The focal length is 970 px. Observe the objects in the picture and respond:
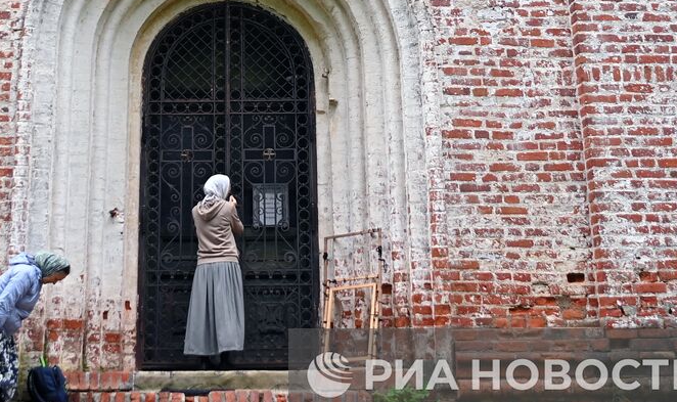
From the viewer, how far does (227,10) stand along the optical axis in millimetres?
7892

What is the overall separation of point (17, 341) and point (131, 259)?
3.80 feet

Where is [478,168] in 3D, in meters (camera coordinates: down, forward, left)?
(-0.24, 6.91, -0.98)

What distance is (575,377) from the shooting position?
6583mm

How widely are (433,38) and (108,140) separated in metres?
2.58

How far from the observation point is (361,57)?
24.8 ft

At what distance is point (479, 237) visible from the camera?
6.82 meters

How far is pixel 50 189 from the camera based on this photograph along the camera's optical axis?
6.85 meters

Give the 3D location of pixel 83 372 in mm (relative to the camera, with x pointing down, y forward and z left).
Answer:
(1163, 6592, 1736)

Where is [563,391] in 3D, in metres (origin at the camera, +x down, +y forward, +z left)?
(1.25, 6.58, -1.48)

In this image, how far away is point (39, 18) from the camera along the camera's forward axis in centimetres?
698

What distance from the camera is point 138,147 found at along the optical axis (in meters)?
7.48

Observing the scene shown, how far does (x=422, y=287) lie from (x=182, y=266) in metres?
1.89

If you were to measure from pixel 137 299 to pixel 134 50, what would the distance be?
2003 mm

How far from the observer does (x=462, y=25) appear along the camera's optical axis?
23.3ft

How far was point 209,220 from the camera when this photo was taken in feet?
22.8

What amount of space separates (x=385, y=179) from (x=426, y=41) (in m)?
1.07

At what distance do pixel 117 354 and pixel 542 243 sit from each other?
3.14 m
